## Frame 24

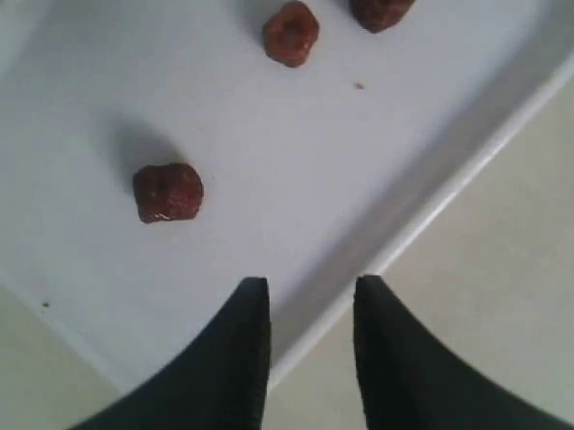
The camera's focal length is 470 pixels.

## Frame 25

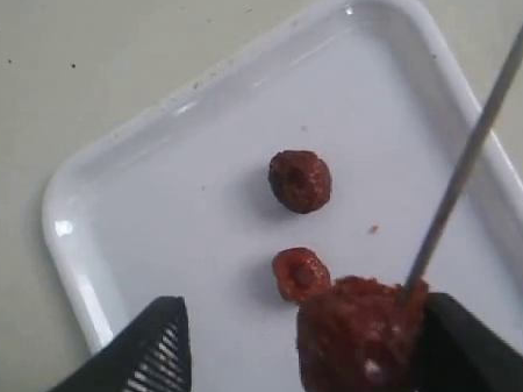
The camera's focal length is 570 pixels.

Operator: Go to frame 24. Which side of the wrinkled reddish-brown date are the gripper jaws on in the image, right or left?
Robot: right
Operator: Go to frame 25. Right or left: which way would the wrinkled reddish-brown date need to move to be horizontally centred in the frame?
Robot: left
